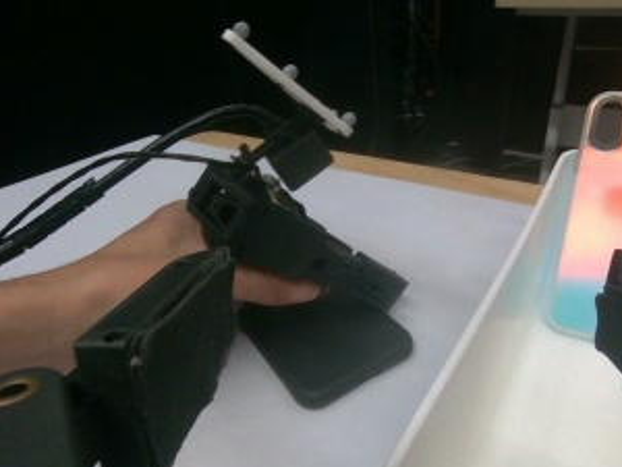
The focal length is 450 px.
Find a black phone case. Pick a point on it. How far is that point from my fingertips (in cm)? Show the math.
Where the fingertips would meet: pixel (405, 274), depth ~ 11.2 cm
Black phone case: pixel (326, 341), depth ~ 26.5 cm
Ahead = object depth - fingertip depth = 26.5 - 11.2 = 15.3 cm
Right of the fingertips ~ -3.4 cm
Down from the fingertips ~ 4.8 cm
Distance = sqrt(ahead**2 + right**2 + down**2) = sqrt(15.3**2 + (-3.4)**2 + 4.8**2) = 16.4 cm
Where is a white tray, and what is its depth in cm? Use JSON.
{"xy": [531, 428], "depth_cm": 21.9}
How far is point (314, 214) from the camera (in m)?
0.427
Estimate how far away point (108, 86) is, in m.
1.227
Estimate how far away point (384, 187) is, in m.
0.474
